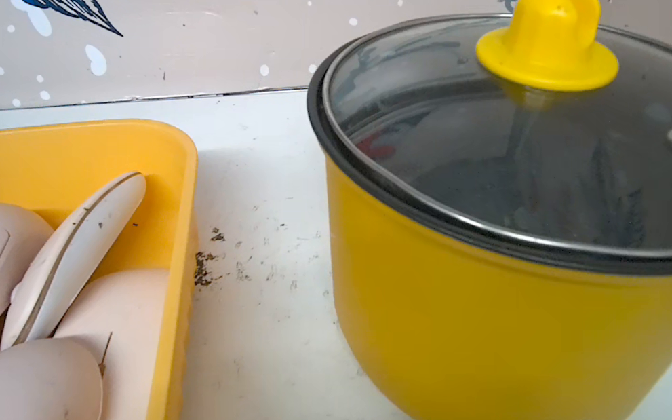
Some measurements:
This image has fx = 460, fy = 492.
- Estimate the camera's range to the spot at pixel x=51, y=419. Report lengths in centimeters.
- The spot at pixel x=51, y=419 sits about 16.2 cm away.
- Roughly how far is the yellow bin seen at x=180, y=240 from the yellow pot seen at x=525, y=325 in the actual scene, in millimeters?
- I'd say 139 mm.
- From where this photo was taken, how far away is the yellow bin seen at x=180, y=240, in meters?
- Roughly 0.197 m from the viewpoint.
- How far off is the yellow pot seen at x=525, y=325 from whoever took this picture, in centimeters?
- Around 13.4 cm.
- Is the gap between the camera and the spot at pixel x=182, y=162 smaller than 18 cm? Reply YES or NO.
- NO
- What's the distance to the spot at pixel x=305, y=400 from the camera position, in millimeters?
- Around 212 mm.
